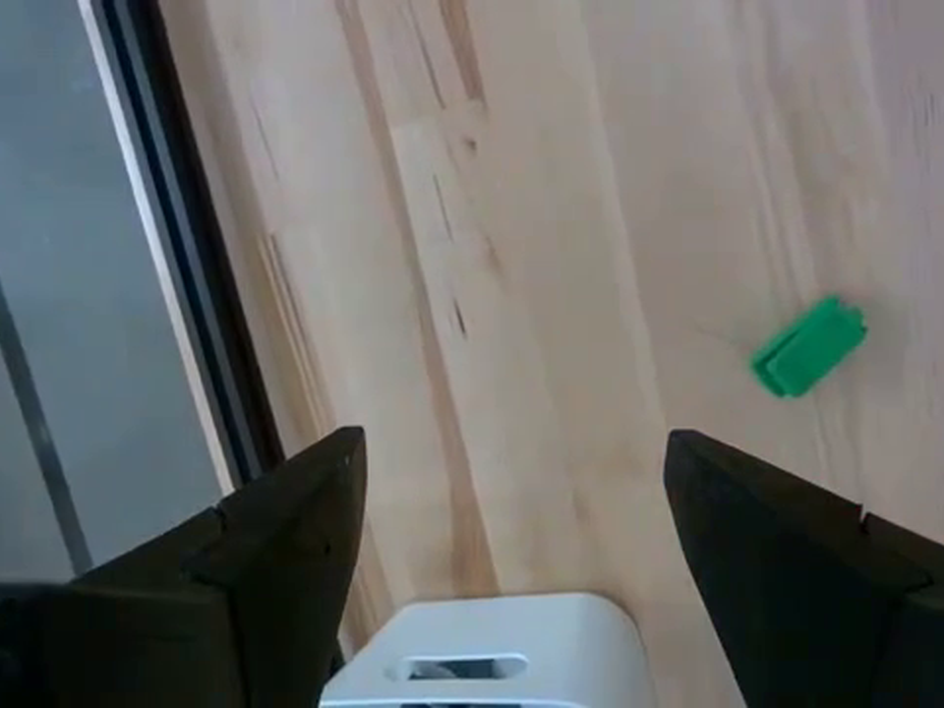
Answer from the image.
Between the green block seen at [801, 354] and the image centre, which has the smaller pixel x-coordinate, the centre or the object?
The centre
If the robot turned its wrist camera as little as possible so that the green block seen at [801, 354] ended up dead centre, would it turn left or right?
Right
